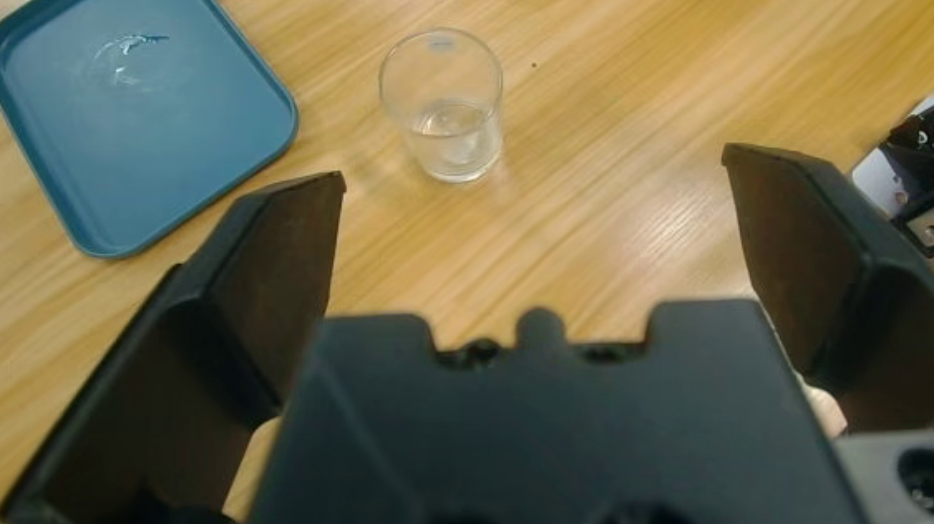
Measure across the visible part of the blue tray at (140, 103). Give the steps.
True span: about 17.4 cm
Opposite edges: (30, 162), (234, 26)
Apparent span = sqrt((234 - 30)^2 + (162 - 26)^2) = 245 px
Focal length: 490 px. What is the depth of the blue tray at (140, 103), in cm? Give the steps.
Depth = focal length * true span / apparent span = 490 * 17.4 / 245 = 34.8 cm
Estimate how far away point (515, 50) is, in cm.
38.7
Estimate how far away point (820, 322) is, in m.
0.082
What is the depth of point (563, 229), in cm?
34.8
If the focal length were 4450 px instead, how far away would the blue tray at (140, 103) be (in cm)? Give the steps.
Depth = focal length * true span / apparent span = 4450 * 17.4 / 245 = 316.0 cm
